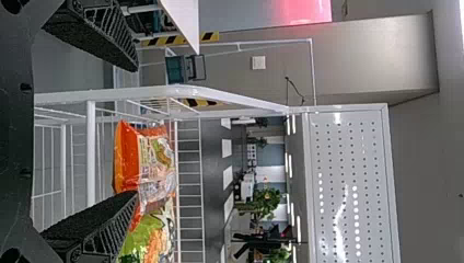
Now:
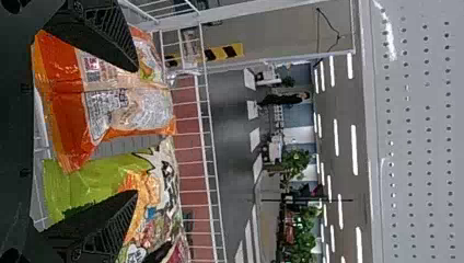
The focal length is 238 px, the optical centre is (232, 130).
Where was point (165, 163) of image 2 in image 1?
[169, 220]
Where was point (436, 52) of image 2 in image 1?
[346, 154]
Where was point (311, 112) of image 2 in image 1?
[283, 152]
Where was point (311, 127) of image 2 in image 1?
[282, 167]
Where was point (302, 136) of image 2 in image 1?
[274, 175]
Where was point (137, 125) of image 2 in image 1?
[159, 197]
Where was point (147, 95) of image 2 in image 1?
[167, 178]
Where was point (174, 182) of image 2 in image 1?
[174, 234]
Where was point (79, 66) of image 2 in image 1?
[139, 171]
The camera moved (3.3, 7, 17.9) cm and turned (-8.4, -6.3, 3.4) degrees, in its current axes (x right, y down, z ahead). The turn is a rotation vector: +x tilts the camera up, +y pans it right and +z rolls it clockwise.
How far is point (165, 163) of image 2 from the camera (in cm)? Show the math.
Same point in image 1: (169, 220)
Lens distortion: small
Without the rotation = (169, 220) rotated by (8.4, 6.3, -3.4) degrees = (202, 183)
Parallax in x = 202 - 165 = 37 px
Pixels from centre = 202 - 232 = -30 px
Depth = (focal length * move right - pixels from centre * move ahead) / parallax = (238 * 3.3 - (-30) * 17.9) / 37 = (785.4 - (-537)) / 37 = 1322.4 / 37 = 35.7 cm
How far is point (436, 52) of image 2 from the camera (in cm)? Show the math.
Same point in image 1: (346, 154)
Lens distortion: small
Without the rotation = (346, 154) rotated by (8.4, 6.3, -3.4) degrees = (380, 111)
Parallax in y = 111 - 52 = 59 px
Pixels from centre = 111 - 130 = -19 px
Depth = (focal length * move down - pixels from centre * move ahead) / parallax = (238 * 7 - (-19) * 17.9) / 59 = (1666 - (-340.1)) / 59 = 2006.1 / 59 = 34.0 cm
